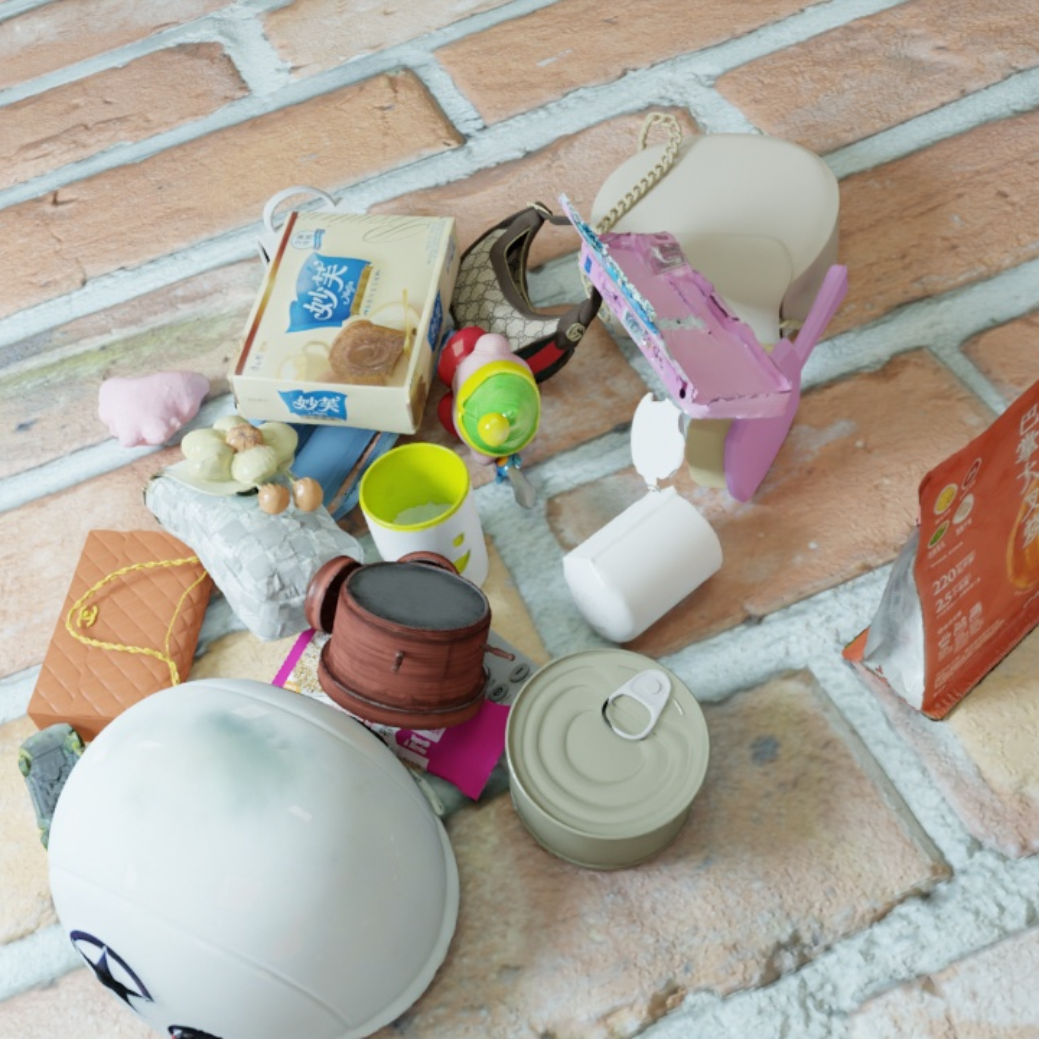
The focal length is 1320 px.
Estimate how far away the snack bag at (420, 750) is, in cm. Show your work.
Edges: (298, 636), (502, 755)
Real size ≈ 17.0 cm
Apparent size = √((502 - 298)² + (755 - 636)²) = 236 px
Depth = focal length · real size / apparent size = 1320 · 17.0 / 236 = 95.1 cm
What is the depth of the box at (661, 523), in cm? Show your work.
Edges: (682, 414), (583, 615)
Real size ≈ 16.2 cm
Apparent size = √((682 - 583)² + (615 - 414)²) = 224 px
Depth = focal length · real size / apparent size = 1320 · 16.2 / 224 = 95.5 cm
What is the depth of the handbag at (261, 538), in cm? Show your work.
Edges: (169, 465), (304, 628)
Real size ≈ 16.0 cm
Apparent size = √((304 - 169)² + (628 - 465)²) = 212 px
Depth = focal length · real size / apparent size = 1320 · 16.0 / 212 = 99.6 cm
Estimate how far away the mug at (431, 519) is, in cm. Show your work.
Edges: (380, 456), (481, 588)
Real size ≈ 12.6 cm
Apparent size = √((481 - 380)² + (588 - 456)²) = 166 px
Depth = focal length · real size / apparent size = 1320 · 12.6 / 166 = 100.2 cm
